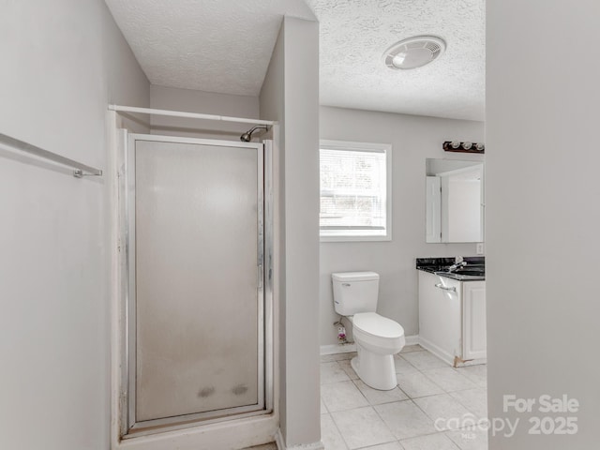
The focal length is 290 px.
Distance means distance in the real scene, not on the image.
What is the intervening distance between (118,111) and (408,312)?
3.03 metres

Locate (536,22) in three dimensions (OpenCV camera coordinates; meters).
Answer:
(0.52, -0.44, 0.63)

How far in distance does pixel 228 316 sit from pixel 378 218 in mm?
1858

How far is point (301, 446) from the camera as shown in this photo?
63.2 inches

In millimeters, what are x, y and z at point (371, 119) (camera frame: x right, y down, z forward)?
(735, -1081, 2967)

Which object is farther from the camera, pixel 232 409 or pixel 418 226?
pixel 418 226

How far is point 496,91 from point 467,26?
1.34m

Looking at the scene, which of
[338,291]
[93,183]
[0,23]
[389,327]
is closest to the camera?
[0,23]

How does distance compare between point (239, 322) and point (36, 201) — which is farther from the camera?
point (239, 322)

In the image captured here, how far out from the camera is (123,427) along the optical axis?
1601mm

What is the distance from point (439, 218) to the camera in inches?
123

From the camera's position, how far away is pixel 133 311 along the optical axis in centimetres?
165

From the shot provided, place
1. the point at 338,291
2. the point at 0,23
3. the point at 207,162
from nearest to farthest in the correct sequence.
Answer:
the point at 0,23 < the point at 207,162 < the point at 338,291

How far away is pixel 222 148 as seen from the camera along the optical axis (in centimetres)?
177

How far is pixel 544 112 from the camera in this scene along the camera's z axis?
62cm

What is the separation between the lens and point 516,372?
712 mm

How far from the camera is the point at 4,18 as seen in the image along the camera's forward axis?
2.70 feet

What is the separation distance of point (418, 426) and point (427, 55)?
246 cm

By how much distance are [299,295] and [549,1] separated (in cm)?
143

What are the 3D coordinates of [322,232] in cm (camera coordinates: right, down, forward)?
(22, 8, 287)

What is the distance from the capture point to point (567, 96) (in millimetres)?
570

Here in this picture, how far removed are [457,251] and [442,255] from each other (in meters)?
0.19

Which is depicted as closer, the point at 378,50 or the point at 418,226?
the point at 378,50
